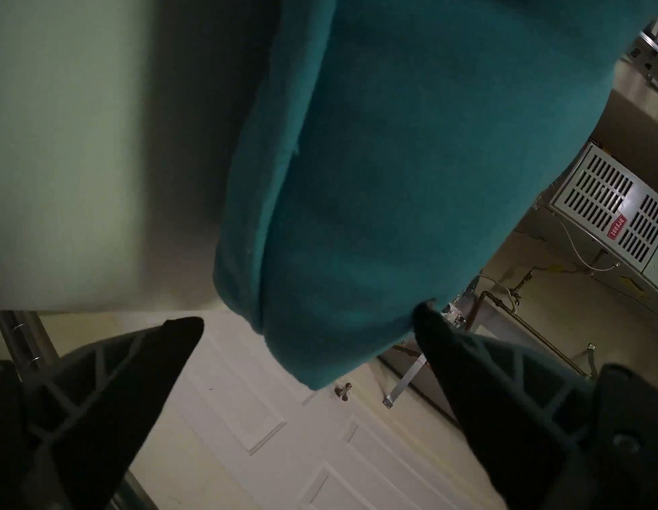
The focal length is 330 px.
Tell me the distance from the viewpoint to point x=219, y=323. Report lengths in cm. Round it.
130 centimeters.
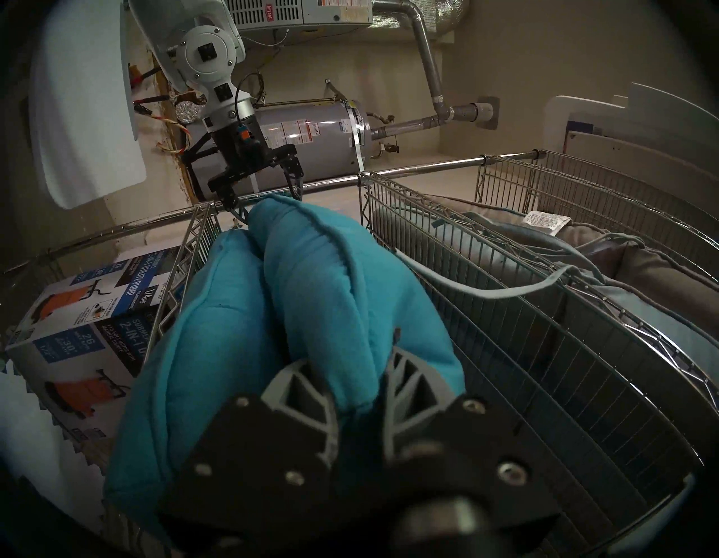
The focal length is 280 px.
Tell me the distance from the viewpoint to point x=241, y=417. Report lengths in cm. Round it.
7 centimeters.
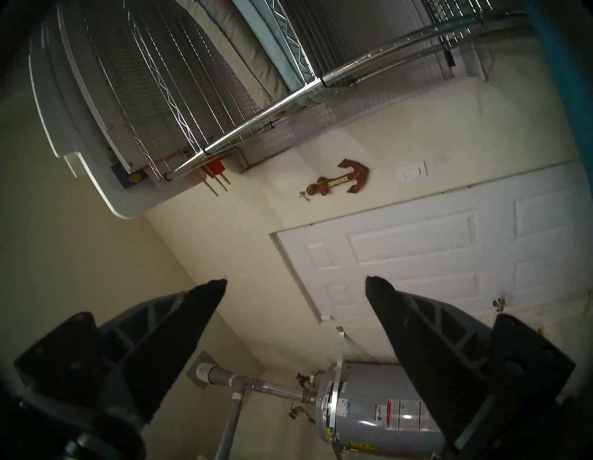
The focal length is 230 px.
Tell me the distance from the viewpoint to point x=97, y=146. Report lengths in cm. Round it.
64 centimeters.
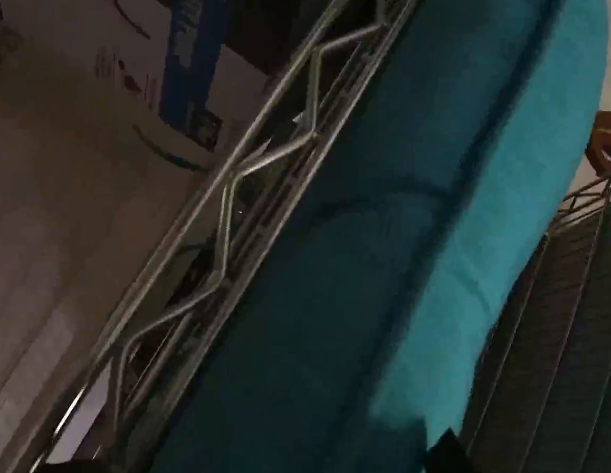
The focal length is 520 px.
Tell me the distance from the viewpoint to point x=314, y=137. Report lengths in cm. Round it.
17 centimeters.
